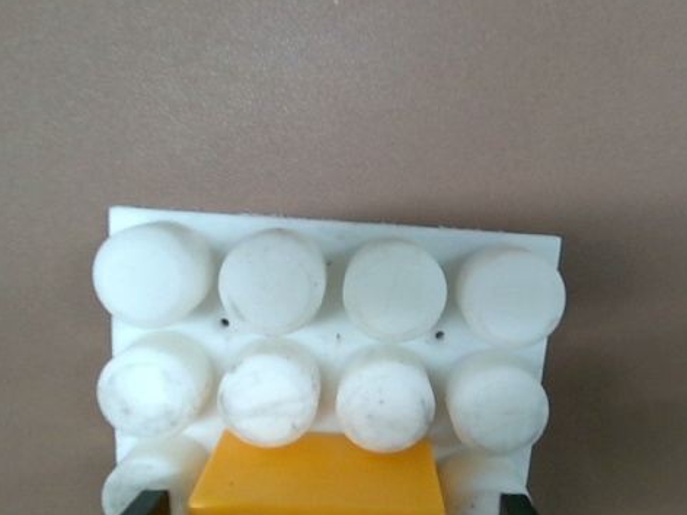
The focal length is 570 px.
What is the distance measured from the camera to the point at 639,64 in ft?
0.517

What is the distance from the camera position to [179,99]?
161mm

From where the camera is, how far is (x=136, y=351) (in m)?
0.154

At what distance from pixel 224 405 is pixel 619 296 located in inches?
4.78

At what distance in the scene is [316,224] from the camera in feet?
0.536

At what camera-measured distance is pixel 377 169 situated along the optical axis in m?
0.164

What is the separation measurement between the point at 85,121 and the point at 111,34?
0.081ft

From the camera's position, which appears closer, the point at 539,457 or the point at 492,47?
the point at 492,47

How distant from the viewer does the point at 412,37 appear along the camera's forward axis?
158mm

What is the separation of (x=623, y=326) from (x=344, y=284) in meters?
0.089

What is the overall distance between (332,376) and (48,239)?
9.2cm

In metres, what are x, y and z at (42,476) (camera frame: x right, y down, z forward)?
(-0.096, 0.070, 0.179)

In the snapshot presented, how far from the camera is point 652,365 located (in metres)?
0.171

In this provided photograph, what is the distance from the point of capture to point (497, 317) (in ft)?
0.495

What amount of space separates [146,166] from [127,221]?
1.7cm

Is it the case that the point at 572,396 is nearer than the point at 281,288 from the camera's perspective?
No

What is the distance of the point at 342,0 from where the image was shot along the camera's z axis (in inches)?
6.16

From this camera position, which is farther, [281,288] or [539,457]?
[539,457]

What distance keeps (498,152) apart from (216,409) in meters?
0.111

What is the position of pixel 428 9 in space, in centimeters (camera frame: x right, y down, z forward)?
(2.3, -6.7, 15.6)

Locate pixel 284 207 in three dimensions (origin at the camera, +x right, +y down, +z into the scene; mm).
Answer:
(-17, -14, 166)
